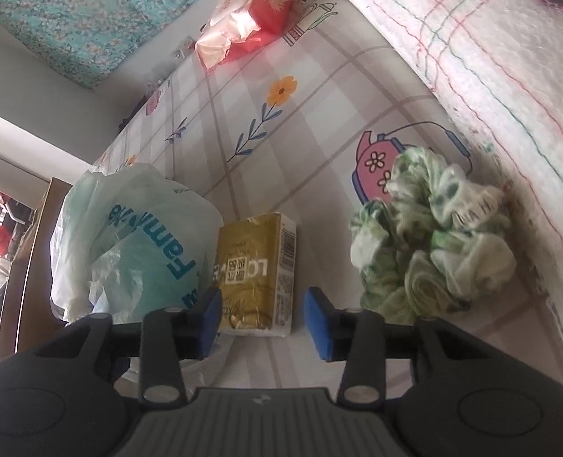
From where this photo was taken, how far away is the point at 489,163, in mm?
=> Approx. 132mm.
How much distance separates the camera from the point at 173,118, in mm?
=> Approx. 465mm.
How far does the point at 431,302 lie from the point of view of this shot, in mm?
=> Approx. 123mm.
